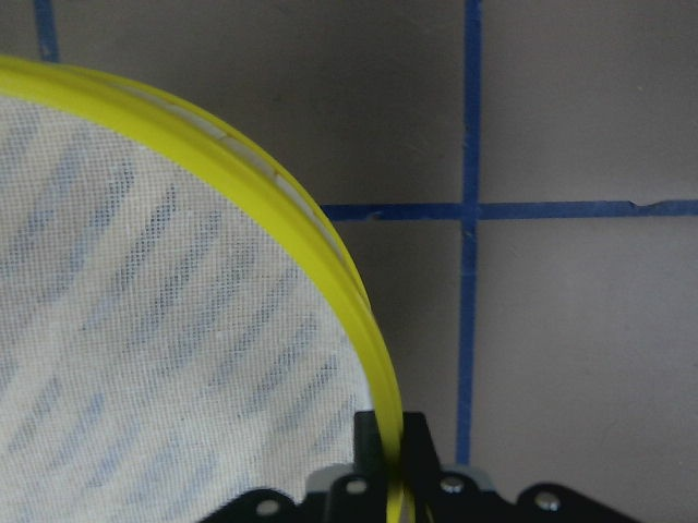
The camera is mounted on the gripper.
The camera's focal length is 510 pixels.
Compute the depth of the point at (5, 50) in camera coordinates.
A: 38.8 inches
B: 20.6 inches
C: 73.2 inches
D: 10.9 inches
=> D: 10.9 inches
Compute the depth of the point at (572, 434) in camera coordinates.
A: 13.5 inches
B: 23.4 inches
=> A: 13.5 inches
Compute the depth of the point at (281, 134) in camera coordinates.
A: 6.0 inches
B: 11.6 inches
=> B: 11.6 inches
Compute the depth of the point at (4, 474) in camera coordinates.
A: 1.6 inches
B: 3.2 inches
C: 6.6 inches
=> C: 6.6 inches
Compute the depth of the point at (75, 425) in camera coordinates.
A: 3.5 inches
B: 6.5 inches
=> B: 6.5 inches
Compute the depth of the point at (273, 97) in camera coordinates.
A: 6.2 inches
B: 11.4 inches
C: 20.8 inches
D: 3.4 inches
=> B: 11.4 inches
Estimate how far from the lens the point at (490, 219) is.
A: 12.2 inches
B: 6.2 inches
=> A: 12.2 inches
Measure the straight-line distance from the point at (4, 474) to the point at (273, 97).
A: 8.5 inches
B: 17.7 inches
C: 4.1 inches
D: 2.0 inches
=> A: 8.5 inches
